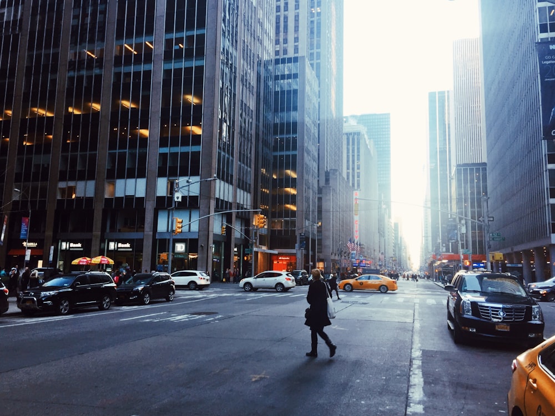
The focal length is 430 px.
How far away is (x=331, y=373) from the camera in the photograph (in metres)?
7.59

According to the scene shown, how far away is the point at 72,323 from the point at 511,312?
13.0 metres

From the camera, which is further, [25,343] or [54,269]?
[54,269]

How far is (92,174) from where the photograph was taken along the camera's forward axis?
51656 millimetres

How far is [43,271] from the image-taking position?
3203 cm

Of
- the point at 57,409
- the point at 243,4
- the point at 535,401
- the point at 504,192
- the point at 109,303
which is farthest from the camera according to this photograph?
the point at 504,192

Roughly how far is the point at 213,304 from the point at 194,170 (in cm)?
2959

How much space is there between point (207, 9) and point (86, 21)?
16658 mm

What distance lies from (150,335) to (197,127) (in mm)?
41406

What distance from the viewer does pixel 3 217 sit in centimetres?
5191

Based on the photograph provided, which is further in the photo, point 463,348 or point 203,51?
point 203,51

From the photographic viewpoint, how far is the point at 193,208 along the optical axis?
49000mm

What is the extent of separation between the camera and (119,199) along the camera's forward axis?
166 feet

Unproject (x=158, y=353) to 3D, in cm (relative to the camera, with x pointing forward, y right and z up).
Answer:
(912, -255, -312)

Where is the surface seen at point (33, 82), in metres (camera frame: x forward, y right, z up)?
(55.19, -31.62, 16.19)

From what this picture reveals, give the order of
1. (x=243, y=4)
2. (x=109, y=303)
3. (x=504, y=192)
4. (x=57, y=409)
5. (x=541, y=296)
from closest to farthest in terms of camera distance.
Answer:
(x=57, y=409)
(x=109, y=303)
(x=541, y=296)
(x=243, y=4)
(x=504, y=192)

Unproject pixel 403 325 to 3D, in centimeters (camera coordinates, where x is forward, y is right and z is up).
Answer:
(1404, 415, -388)

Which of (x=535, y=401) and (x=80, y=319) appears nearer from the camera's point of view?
(x=535, y=401)

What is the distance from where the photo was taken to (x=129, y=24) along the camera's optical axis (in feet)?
178

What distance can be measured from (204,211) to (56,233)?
19331 mm

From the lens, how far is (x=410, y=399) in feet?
20.1

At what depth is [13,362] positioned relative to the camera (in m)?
8.27

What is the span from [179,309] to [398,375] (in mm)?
13680
